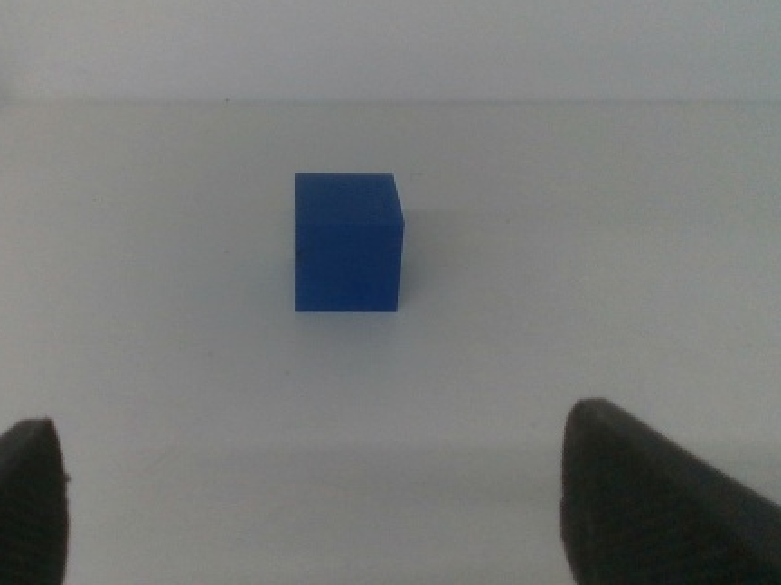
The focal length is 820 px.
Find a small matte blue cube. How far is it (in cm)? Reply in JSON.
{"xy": [348, 242], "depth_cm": 37.1}
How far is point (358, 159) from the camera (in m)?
0.545
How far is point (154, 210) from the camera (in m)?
0.485
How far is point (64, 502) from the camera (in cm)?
11.9
